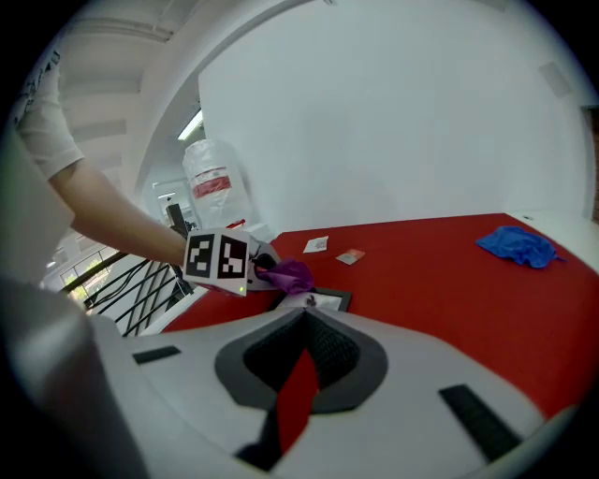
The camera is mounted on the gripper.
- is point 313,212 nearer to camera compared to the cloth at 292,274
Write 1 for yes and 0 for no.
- 0
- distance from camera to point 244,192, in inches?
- Roughly 26.8in from the viewpoint.
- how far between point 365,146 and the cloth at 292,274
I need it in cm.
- Somewhere around 57.2cm.
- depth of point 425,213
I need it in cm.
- Looks like 50.2cm.
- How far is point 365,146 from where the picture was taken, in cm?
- Roughly 49.4cm.
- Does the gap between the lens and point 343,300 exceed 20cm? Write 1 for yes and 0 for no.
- 1
